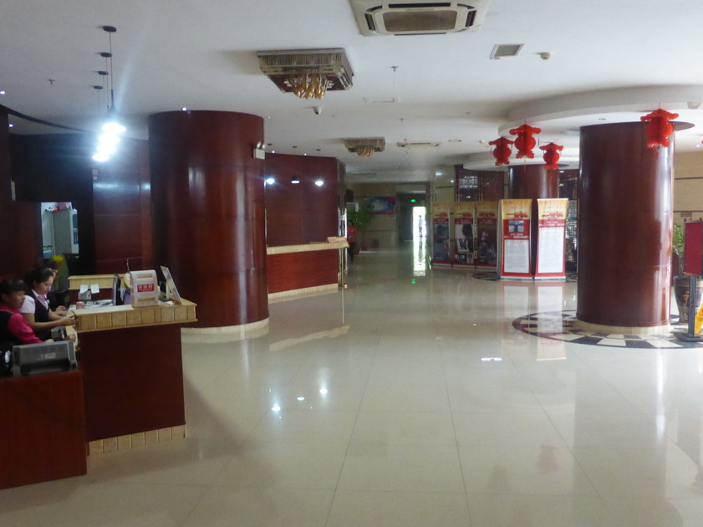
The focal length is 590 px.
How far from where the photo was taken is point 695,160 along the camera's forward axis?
15.8 metres

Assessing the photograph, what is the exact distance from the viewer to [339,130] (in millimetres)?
11153

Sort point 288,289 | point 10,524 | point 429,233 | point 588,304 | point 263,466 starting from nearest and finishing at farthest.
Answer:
point 10,524 → point 263,466 → point 588,304 → point 288,289 → point 429,233

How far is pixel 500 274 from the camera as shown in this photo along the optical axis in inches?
631

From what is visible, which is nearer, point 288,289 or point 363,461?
point 363,461

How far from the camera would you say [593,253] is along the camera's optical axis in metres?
9.00

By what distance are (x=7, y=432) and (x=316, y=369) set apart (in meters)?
3.56

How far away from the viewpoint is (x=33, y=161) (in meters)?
11.0

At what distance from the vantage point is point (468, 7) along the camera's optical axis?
4394mm

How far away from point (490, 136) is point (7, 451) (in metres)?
10.4

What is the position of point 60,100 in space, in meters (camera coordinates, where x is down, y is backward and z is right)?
(-2.16, -7.86, -3.86)

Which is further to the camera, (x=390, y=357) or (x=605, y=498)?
(x=390, y=357)

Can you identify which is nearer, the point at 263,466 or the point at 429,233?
the point at 263,466

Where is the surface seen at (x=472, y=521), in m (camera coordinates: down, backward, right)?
(1.51, -3.45, 0.71)

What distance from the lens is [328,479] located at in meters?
4.03

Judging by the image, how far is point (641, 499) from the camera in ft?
12.1

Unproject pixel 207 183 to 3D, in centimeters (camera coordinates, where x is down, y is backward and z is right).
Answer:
(-119, -881, -214)

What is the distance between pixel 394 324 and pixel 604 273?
332 cm

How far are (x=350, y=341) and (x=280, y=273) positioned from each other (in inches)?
194

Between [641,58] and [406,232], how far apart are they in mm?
28752

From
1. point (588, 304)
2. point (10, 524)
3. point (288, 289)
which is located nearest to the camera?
point (10, 524)

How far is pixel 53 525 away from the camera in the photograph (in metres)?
3.47

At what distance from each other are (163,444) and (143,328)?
94 cm
